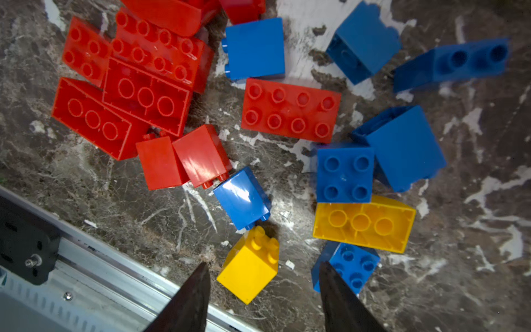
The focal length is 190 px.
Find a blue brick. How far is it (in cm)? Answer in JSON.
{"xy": [364, 45], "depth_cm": 10.3}
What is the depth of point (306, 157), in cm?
15.1
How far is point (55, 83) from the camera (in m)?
0.165
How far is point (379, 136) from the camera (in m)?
0.111
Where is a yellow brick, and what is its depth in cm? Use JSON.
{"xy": [375, 225], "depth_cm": 13.6}
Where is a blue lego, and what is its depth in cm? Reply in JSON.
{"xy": [478, 59], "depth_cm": 9.2}
